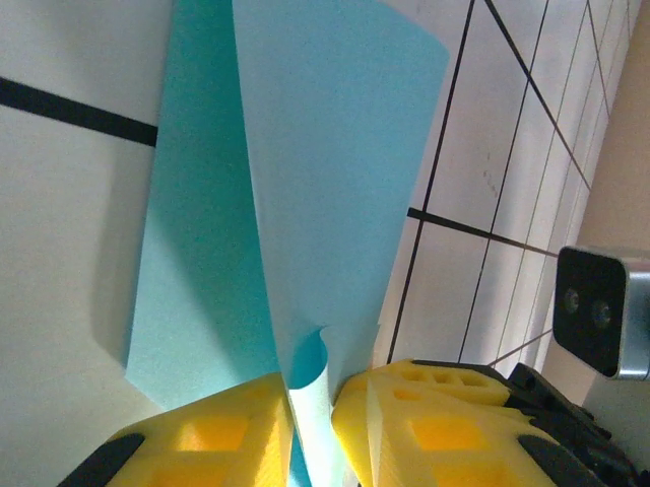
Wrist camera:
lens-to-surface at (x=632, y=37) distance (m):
0.580
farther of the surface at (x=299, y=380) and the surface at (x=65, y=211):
surface at (x=299, y=380)
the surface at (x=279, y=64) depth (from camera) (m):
0.098
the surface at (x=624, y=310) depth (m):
0.129
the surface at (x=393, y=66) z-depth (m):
0.134
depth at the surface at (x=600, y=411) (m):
0.149
